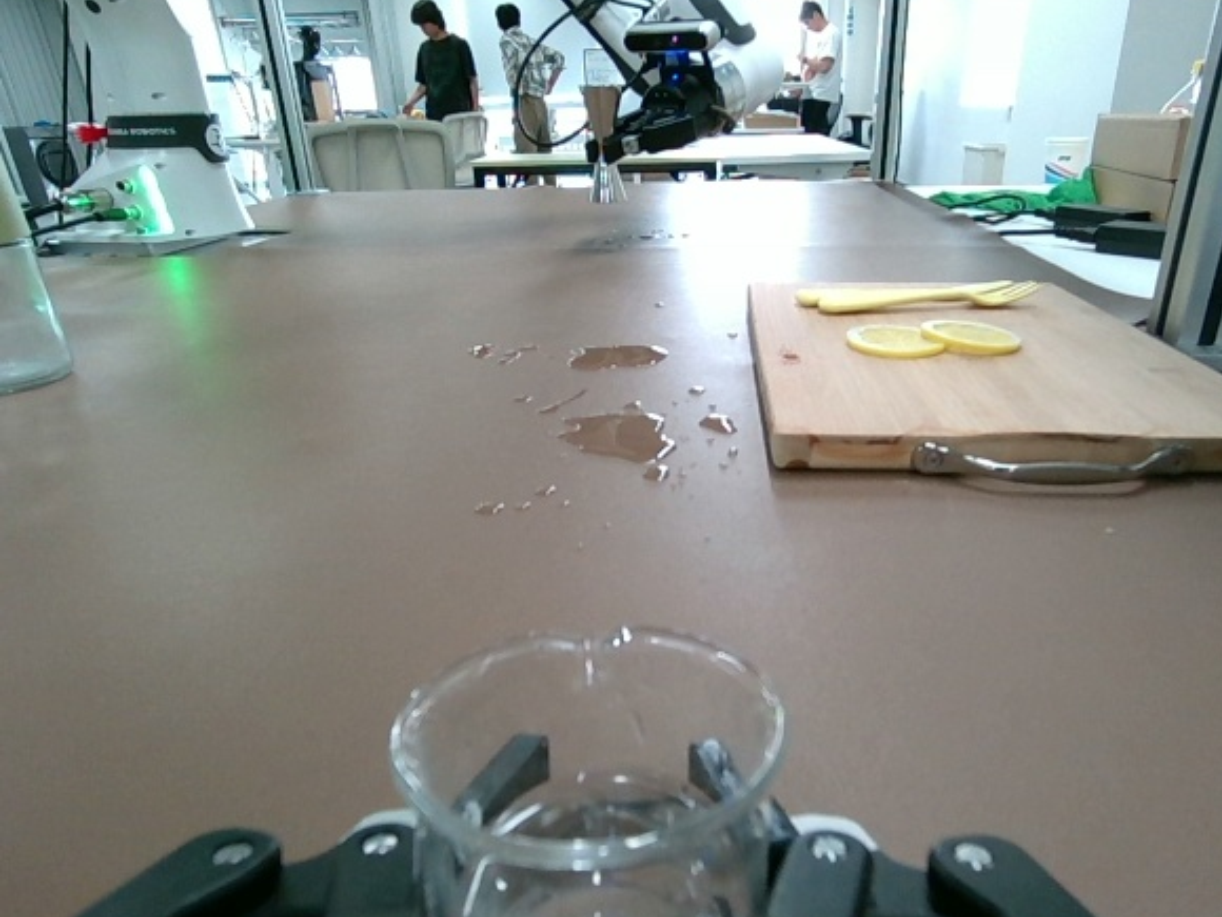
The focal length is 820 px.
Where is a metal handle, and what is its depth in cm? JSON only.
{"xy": [1054, 473], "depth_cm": 33.9}
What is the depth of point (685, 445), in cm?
39.1
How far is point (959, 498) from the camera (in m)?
0.33
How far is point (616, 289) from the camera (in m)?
0.72
